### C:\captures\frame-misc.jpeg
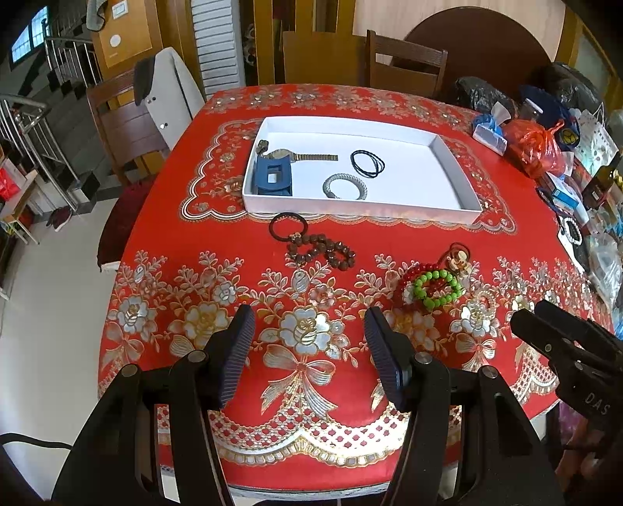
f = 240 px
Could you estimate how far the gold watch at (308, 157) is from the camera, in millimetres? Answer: 359 mm.
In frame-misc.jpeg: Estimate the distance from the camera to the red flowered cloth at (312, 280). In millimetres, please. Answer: 256 mm.
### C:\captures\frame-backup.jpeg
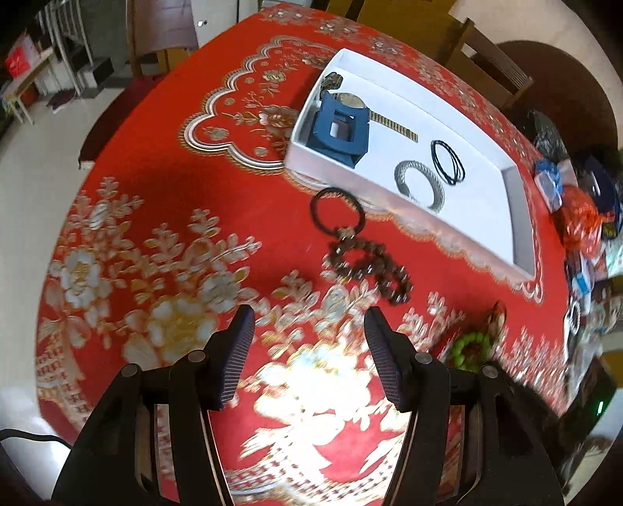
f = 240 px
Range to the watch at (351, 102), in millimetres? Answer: 218 mm.
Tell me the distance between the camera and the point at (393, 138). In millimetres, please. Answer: 230 mm.
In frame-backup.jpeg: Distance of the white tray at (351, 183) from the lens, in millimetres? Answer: 182 mm.
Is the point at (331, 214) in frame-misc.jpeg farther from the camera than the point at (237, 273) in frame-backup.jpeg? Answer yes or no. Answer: Yes.
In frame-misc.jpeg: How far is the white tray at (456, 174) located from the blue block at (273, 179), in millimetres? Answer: 307 mm.
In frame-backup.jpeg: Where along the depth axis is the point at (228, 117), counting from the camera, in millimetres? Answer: 191 mm.
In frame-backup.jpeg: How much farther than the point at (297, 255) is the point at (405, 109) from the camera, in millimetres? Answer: 83 mm.
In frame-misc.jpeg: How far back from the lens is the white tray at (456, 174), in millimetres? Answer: 342 mm.
